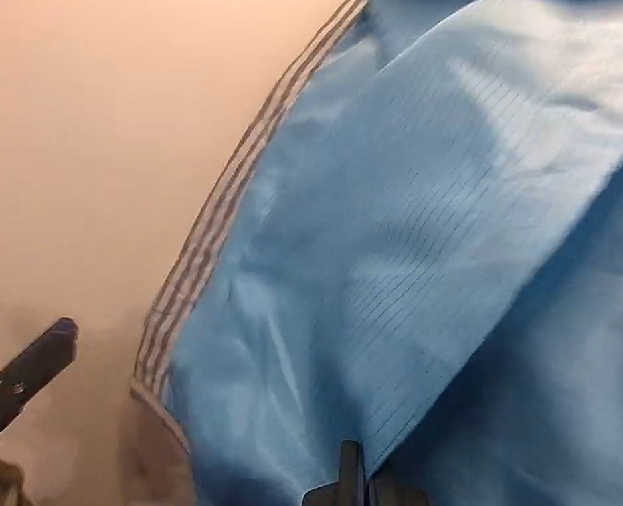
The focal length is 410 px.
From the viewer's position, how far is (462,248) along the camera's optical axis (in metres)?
0.11

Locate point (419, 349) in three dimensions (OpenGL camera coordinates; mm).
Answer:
(29, -25, -104)

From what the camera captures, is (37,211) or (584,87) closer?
(584,87)

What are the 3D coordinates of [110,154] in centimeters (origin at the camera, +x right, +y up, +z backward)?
(-15.7, 8.3, -28.7)

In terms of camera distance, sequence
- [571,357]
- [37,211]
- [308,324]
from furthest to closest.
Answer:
1. [37,211]
2. [308,324]
3. [571,357]

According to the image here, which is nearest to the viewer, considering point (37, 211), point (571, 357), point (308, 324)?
point (571, 357)

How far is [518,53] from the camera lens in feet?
0.44

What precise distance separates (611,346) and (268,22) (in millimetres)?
351

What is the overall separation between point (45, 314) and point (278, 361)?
0.829 ft

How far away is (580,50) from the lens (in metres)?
0.13

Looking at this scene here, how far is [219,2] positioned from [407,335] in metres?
0.33

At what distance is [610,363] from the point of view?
9.5cm

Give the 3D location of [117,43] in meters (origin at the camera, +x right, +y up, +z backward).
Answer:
(-0.153, 0.172, -0.265)

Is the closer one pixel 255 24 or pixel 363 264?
pixel 363 264

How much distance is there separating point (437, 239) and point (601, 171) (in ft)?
0.19

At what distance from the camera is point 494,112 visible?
0.410 ft

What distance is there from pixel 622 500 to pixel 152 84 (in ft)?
1.20

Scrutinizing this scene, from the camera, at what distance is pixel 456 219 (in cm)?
11.5

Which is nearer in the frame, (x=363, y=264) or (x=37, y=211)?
(x=363, y=264)

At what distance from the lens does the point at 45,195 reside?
265 millimetres

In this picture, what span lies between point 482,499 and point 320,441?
55 millimetres

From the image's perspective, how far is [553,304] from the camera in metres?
0.11

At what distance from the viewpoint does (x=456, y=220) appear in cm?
11.5
